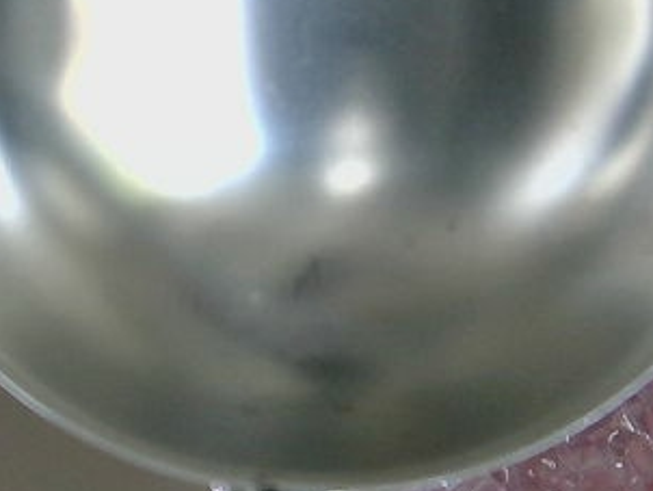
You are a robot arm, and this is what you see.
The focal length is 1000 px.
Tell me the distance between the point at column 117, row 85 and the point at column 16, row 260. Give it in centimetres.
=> 3.2 cm
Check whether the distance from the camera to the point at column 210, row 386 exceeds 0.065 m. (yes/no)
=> yes
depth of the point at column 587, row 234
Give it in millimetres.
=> 154 mm
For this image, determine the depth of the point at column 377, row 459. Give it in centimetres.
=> 12.8 cm
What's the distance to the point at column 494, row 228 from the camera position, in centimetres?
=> 15.6 cm
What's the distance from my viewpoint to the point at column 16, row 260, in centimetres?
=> 14.5 cm
